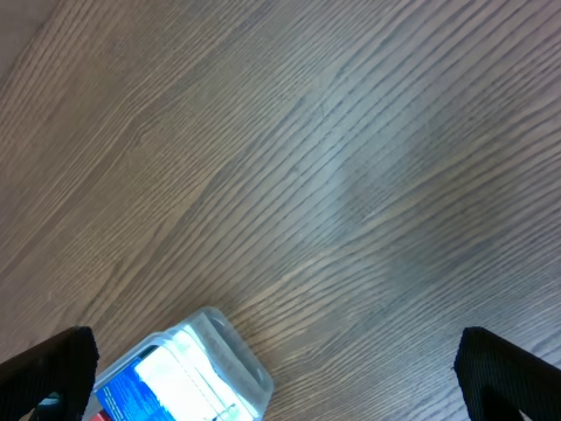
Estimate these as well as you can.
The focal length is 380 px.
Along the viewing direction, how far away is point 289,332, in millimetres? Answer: 375 mm
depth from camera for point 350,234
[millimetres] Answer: 345 mm
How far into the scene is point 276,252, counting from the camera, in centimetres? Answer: 36.7 cm
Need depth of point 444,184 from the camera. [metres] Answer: 0.317 m
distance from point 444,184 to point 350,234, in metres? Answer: 0.090 m
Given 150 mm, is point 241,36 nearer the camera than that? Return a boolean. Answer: false
